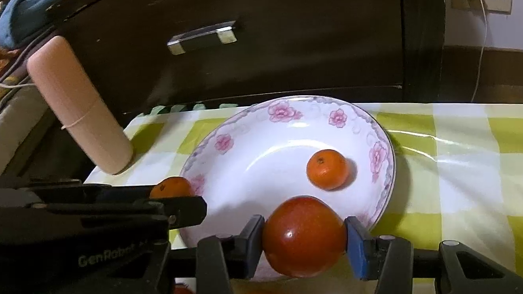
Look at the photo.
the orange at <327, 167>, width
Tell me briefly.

3.3 centimetres wide.

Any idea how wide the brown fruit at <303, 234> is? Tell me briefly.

3.7 centimetres or so.

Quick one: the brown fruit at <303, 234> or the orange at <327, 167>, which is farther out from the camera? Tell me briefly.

That's the orange.

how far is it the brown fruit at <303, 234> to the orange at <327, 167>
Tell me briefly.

It's about 10.8 centimetres.

